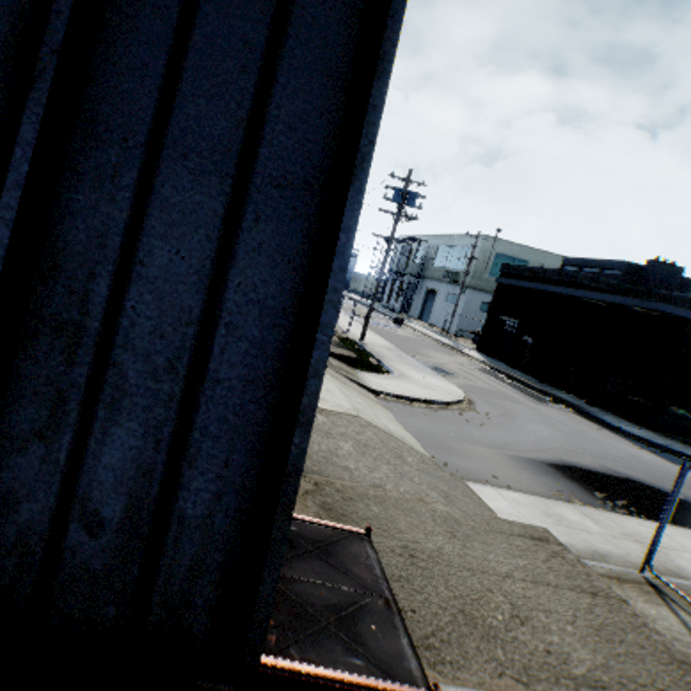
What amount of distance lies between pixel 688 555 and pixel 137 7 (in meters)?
14.3

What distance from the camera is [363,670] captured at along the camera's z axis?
3.45 meters

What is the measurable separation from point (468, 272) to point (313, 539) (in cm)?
5067

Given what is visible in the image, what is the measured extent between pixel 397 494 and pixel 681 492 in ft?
44.4

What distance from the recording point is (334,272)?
8.35 ft

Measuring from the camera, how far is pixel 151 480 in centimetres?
242

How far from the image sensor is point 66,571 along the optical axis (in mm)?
2310

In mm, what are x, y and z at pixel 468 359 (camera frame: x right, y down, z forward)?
(8203, 982, 41160)

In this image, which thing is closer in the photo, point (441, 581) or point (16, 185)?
point (16, 185)

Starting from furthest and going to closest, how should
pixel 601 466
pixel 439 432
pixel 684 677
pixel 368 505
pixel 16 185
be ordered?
pixel 601 466 > pixel 439 432 > pixel 368 505 > pixel 684 677 > pixel 16 185

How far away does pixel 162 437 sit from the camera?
7.99 feet

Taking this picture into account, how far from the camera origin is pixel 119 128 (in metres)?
2.42

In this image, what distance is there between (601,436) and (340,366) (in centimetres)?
1174

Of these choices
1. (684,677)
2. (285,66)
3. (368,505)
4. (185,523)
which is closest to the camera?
(185,523)

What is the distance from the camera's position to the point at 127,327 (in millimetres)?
2406

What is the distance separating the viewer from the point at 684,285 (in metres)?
39.9

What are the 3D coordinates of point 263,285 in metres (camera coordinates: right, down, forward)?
(-0.39, -0.28, 2.58)

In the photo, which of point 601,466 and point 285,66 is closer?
point 285,66

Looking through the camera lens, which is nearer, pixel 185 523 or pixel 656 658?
pixel 185 523

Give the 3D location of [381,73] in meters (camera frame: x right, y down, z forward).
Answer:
(0.15, -1.24, 2.63)

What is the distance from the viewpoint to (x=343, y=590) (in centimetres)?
421

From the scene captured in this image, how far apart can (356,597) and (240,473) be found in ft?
7.00

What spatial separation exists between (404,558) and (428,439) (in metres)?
9.24
